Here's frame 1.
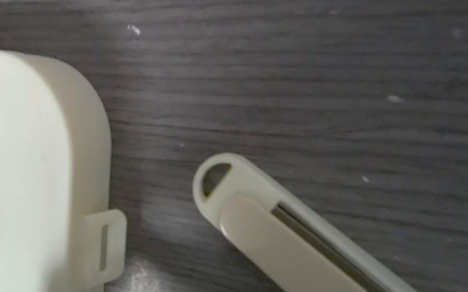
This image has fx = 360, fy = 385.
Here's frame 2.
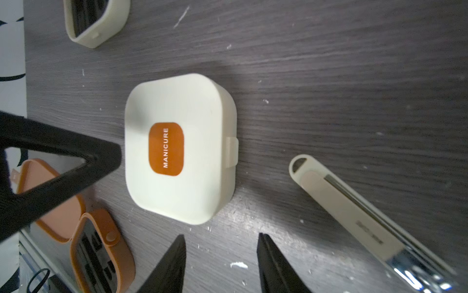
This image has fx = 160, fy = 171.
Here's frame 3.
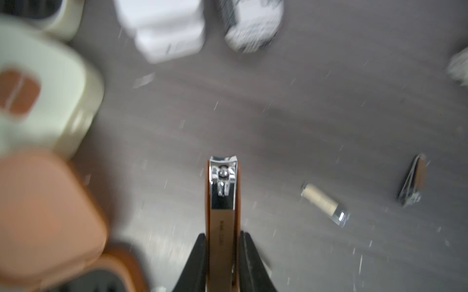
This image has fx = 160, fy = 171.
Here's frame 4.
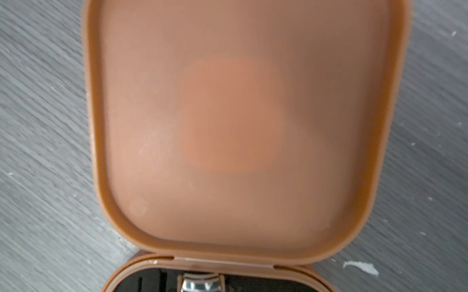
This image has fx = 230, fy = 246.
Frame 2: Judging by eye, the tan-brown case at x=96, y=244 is 21.9 centimeters from the camera.
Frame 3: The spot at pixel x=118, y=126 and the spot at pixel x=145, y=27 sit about 9.8 centimeters from each other.
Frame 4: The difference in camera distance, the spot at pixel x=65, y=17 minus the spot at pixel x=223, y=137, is 2.0 centimeters.
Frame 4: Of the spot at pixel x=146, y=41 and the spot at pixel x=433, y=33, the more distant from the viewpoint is the spot at pixel x=433, y=33.
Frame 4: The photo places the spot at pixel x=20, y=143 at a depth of 10.7 centimeters.
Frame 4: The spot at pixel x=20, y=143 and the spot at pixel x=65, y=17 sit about 6.4 centimeters from each other.
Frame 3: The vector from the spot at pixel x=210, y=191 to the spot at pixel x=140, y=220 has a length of 13.8 centimeters.
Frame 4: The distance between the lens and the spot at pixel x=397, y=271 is 10.9 centimeters.
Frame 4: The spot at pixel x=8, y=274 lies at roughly 10.3 centimeters from the camera.
